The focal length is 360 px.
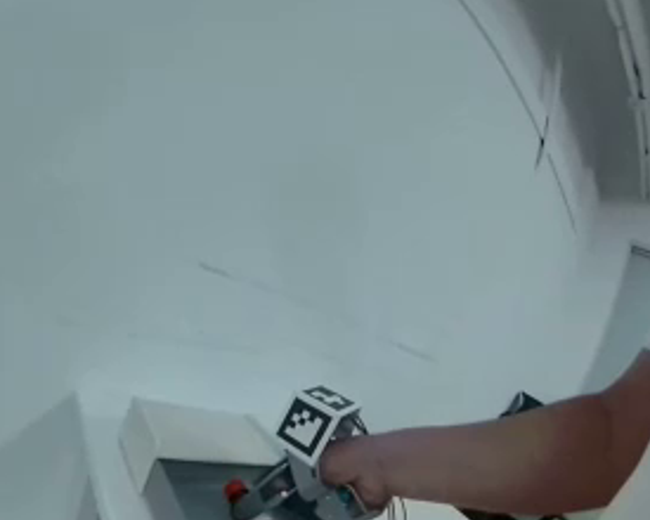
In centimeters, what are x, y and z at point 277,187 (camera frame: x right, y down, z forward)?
(-8.6, -14.1, 72.6)

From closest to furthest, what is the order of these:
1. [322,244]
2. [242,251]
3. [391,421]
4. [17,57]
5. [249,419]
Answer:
[17,57], [249,419], [242,251], [322,244], [391,421]

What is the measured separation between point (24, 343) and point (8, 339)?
30 millimetres

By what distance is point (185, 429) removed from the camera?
45.2 cm

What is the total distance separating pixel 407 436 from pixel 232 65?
641 millimetres

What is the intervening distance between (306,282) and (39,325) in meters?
0.549

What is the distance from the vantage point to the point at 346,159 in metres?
0.829

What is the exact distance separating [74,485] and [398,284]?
0.933 meters

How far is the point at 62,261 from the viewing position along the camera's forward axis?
471 mm

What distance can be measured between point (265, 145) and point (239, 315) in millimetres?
333

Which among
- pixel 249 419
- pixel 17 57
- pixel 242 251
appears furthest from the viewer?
pixel 242 251

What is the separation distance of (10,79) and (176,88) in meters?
0.265

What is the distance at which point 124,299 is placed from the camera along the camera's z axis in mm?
547

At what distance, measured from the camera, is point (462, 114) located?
42.42 inches

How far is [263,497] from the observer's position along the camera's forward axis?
0.361 meters

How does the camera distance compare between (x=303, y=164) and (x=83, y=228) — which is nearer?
(x=83, y=228)

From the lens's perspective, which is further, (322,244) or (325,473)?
(322,244)

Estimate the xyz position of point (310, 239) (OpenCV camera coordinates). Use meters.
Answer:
(-0.029, -0.042, 0.797)

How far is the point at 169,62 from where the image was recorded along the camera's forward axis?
0.561m

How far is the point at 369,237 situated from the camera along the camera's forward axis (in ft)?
2.987

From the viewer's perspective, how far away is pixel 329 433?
35.9cm

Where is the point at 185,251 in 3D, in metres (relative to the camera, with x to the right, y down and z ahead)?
(-0.241, -0.023, 0.616)

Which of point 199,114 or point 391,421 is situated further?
point 391,421
